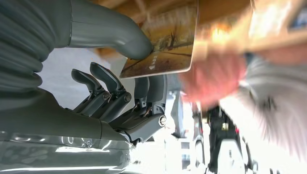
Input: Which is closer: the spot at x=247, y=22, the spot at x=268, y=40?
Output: The spot at x=247, y=22 is closer.
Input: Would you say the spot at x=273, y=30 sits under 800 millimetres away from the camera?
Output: Yes
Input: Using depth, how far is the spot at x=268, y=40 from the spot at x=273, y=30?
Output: 47 millimetres
